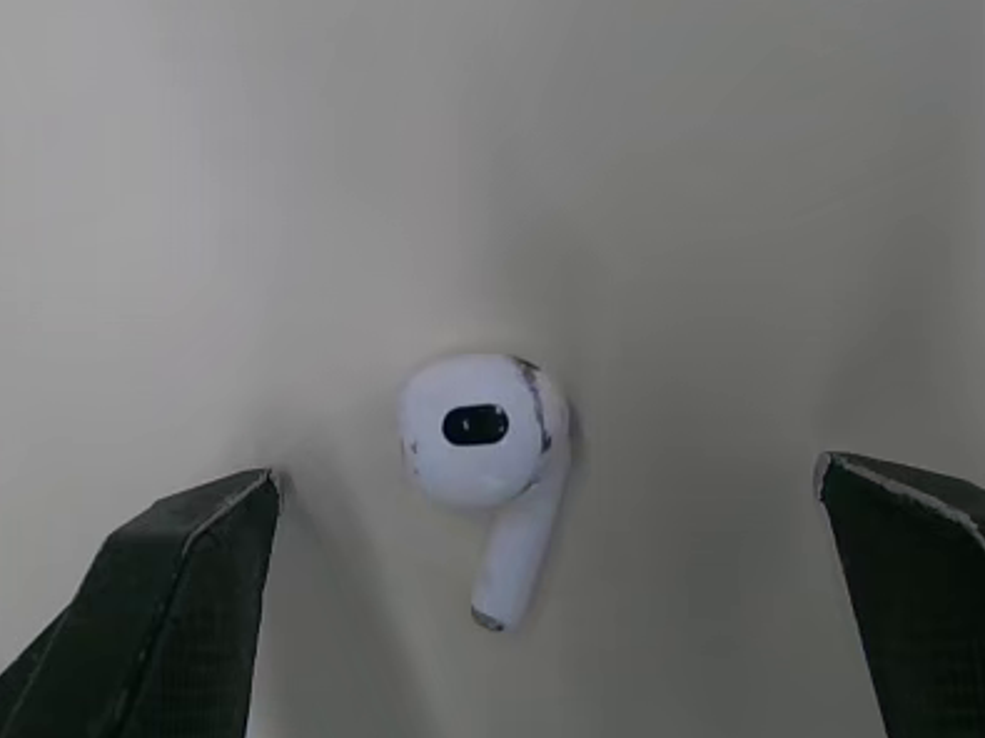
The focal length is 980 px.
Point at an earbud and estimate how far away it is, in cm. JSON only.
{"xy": [480, 425], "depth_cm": 10.3}
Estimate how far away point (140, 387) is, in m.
0.110
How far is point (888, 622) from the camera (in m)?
0.087
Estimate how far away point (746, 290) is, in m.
0.104
